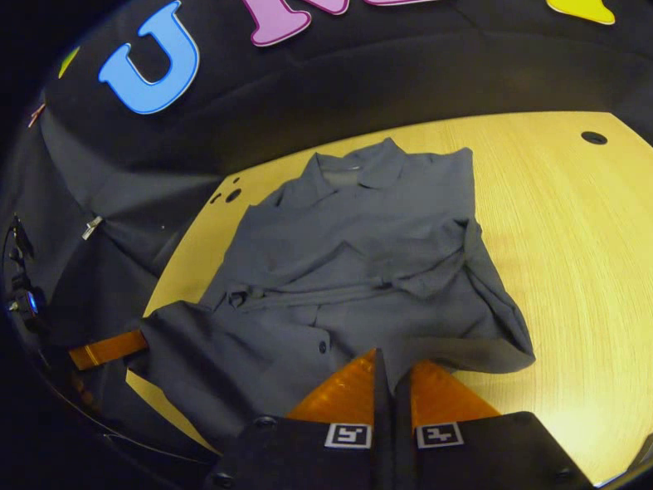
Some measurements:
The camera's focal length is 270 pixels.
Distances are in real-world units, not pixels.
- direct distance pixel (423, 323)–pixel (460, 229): 12.2 cm.
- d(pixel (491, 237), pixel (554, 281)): 9.9 cm.
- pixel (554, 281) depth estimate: 19.7 cm.
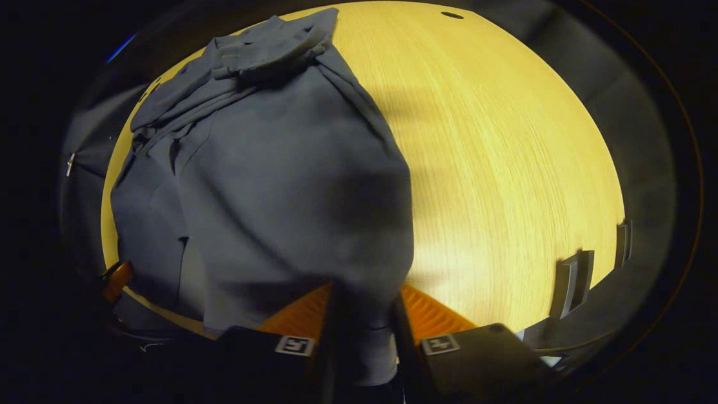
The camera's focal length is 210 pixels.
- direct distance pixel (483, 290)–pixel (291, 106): 24.9 cm.
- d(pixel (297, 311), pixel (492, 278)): 14.1 cm.
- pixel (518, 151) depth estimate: 14.8 cm.
